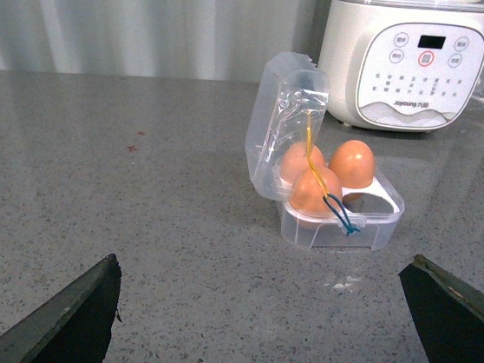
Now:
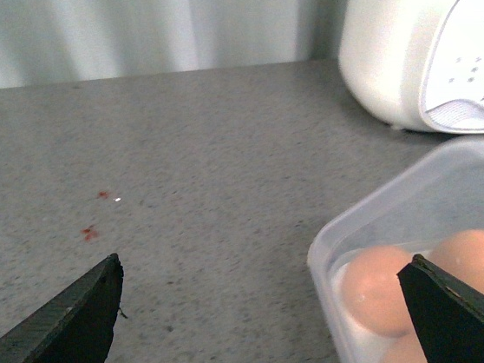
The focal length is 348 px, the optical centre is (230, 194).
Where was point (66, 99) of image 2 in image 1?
[113, 84]
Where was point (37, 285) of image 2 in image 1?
[98, 166]
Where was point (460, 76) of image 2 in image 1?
[379, 86]
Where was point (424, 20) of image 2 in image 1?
[358, 48]
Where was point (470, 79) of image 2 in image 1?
[385, 89]
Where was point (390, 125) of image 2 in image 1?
[343, 122]
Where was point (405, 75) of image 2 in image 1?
[348, 83]
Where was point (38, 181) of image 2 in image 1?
[95, 123]
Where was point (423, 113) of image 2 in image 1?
[358, 109]
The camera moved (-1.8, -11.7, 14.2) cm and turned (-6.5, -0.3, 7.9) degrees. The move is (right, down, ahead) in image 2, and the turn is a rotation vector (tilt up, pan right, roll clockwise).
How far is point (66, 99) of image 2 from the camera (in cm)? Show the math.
In image 1: (113, 84)
Lens distortion: small
With the camera's turn undone = (113, 84) rotated by (6.5, 0.3, -7.9) degrees = (93, 57)
Disparity in y = 57 − 99 = -42 px
Pixels from centre = 57 − 194 = -137 px
Depth = (focal length × move down − pixels from centre × move ahead) ÷ disparity = (348 × (-11.7) − (-137) × 14.2) ÷ (-42) = (-4071.6 − (-1945.4)) ÷ (-42) = -2126.2 ÷ (-42) = 50.6 cm
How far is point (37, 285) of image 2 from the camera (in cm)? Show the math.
In image 1: (98, 166)
Lens distortion: small
With the camera's turn undone = (98, 166) rotated by (6.5, 0.3, -7.9) degrees = (93, 145)
Disparity in y = 145 − 285 = -140 px
Pixels from centre = 145 − 194 = -49 px
Depth = (focal length × move down − pixels from centre × move ahead) ÷ disparity = (348 × (-11.7) − (-49) × 14.2) ÷ (-140) = (-4071.6 − (-695.8)) ÷ (-140) = -3375.8 ÷ (-140) = 24.1 cm
